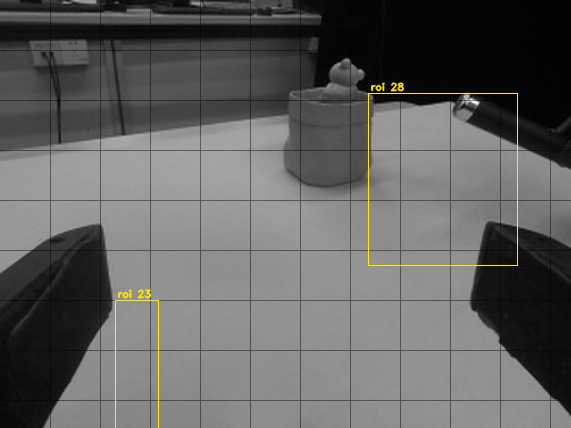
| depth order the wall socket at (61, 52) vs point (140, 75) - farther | point (140, 75) |
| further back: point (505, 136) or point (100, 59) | point (100, 59) |
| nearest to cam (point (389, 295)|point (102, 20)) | point (389, 295) |
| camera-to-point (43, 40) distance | 1.17 meters |
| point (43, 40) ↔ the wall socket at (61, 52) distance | 0.06 meters |
